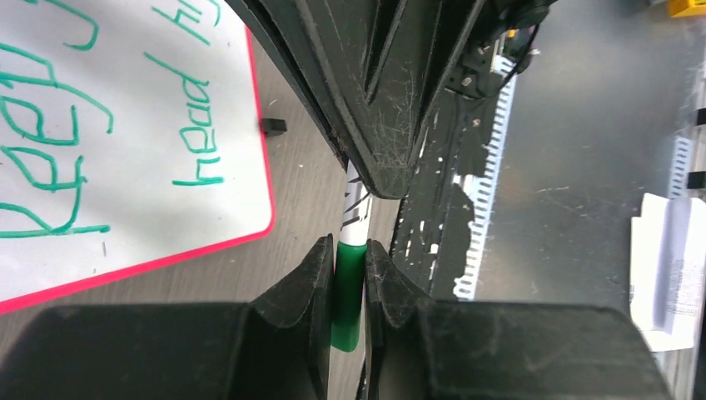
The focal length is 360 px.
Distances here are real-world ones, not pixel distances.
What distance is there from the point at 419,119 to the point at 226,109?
0.842ft

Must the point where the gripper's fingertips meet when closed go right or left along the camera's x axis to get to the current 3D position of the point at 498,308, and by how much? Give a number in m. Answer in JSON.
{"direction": "right", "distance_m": 0.017}

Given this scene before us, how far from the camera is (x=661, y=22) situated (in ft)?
1.957

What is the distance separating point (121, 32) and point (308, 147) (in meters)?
0.209

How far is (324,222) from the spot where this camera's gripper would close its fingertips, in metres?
0.268

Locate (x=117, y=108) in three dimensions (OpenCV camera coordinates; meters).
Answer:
(-0.151, -0.060, 0.229)

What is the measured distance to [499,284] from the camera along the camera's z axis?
1.588 ft

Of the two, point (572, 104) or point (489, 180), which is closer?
point (489, 180)

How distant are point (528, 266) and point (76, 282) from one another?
0.502m

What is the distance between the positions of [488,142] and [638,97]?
31.1cm

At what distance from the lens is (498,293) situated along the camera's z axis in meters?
0.483

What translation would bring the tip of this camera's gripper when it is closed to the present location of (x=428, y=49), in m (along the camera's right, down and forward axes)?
(0.025, -0.064, -0.041)

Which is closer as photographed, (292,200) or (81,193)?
(81,193)

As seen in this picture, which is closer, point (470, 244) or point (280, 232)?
point (280, 232)

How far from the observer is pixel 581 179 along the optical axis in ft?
1.755

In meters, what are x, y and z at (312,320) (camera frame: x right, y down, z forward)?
(-0.009, 0.025, 0.076)

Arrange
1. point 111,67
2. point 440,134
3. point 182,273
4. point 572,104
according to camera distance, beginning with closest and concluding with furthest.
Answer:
point 111,67
point 182,273
point 440,134
point 572,104

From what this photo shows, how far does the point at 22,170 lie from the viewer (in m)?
0.179

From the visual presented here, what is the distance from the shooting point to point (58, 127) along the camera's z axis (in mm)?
197

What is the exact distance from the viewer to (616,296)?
550 millimetres

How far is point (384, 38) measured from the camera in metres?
0.098

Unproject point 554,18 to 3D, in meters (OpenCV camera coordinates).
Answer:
(0.299, -0.271, 0.526)

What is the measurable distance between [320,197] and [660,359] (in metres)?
0.620

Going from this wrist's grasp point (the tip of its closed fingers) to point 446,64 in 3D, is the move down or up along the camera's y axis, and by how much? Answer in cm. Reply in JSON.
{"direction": "up", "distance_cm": 6.0}

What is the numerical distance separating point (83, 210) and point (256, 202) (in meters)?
0.159

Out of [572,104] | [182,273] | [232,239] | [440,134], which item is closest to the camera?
[232,239]

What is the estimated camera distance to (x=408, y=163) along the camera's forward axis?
11.7cm
